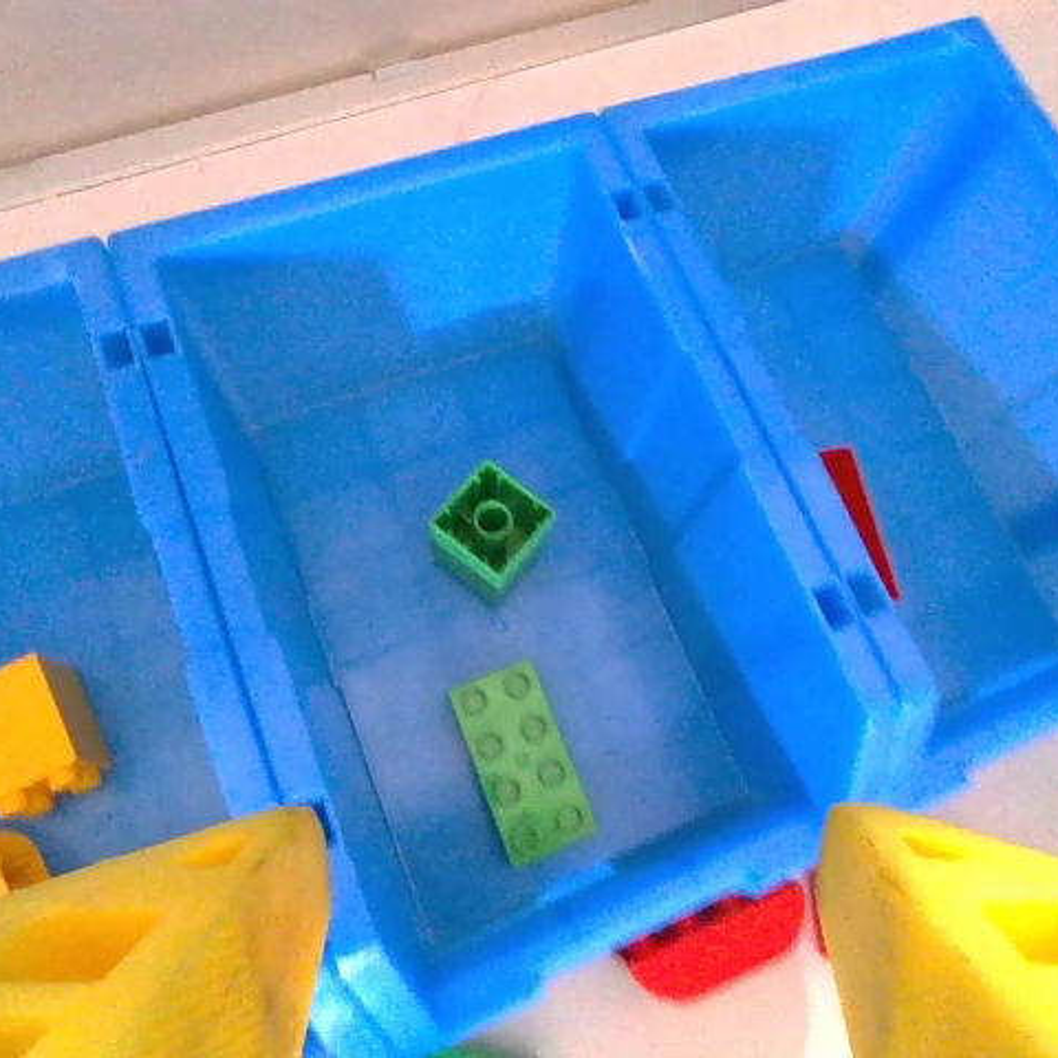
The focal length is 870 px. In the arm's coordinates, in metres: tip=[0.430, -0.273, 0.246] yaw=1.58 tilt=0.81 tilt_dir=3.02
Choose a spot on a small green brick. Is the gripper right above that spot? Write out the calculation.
Small green brick: at (530, 783)
Going straight down, the gripper lands at: (488, 851)
Error right in the picture ≈ 0.013 m
Error up in the picture ≈ 0.022 m
Picture right, in the arm's axes = (cos(yaw), sin(yaw)) = (cos(1.58), sin(1.58)) = (-0.009, 1.000)
Picture up, in the arm's axes = (-sin(yaw), cos(yaw)) = (-1.000, -0.009)
Move = error right × picture right + error up × picture up = 0.013 × (-0.009, 1.000) + 0.022 × (-1.000, -0.009) = (-0.022, 0.013) m
Target = tip + move = (0.430, -0.273) + (-0.022, 0.013) = (0.408, -0.260) m
Distance to move = √((-0.022)² + 0.013²) = 0.026 m
Lined up (within 0.02 m)? 0.026 ≥ 0.02, so no
